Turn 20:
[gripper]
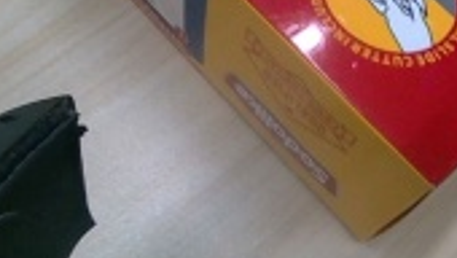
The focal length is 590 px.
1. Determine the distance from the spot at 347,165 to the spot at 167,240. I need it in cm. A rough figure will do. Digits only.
5
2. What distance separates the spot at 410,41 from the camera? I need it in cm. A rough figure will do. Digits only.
12
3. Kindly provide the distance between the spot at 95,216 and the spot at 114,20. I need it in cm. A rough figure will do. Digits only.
6
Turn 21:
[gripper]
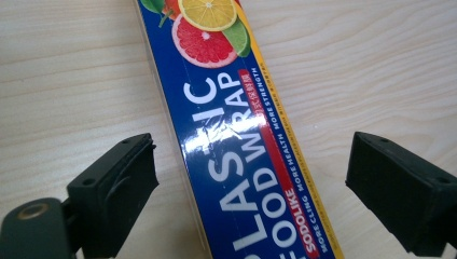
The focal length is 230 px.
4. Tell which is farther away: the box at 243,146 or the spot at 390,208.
box at 243,146
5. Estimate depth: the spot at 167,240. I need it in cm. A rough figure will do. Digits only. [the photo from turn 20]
15
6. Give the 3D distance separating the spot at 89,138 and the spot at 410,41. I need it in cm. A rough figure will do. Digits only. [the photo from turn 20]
9
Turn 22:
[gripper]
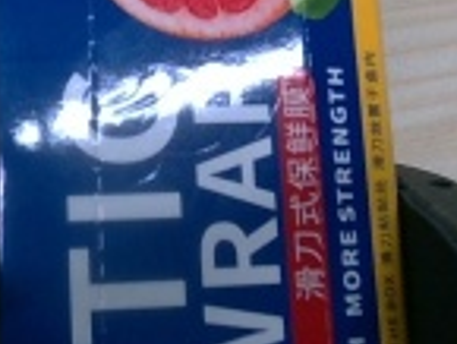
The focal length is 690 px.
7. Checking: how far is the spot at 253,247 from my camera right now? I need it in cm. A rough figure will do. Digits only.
9
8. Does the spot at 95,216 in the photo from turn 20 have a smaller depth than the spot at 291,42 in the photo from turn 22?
no
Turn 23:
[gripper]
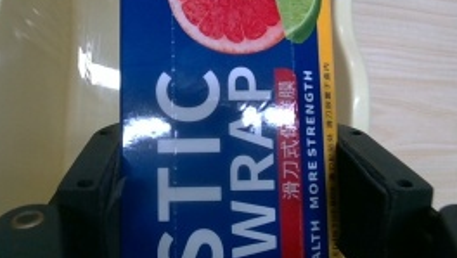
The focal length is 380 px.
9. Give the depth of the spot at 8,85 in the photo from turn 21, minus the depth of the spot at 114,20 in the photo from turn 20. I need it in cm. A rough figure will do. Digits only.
-5
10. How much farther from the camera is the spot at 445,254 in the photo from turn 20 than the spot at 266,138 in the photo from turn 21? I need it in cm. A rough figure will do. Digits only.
6
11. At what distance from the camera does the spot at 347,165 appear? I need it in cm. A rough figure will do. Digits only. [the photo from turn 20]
13
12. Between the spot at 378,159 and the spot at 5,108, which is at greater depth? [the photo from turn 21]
spot at 5,108
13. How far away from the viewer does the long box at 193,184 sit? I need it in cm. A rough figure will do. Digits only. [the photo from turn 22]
9
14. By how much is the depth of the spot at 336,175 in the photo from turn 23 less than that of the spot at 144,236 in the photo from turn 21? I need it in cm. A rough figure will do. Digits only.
3
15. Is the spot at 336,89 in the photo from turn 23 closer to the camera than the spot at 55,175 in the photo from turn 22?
no
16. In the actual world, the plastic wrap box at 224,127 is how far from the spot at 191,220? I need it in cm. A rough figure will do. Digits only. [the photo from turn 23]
2
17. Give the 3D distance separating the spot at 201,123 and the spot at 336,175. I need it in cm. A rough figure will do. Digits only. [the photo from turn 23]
3
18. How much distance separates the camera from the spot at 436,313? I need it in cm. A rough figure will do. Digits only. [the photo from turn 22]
8
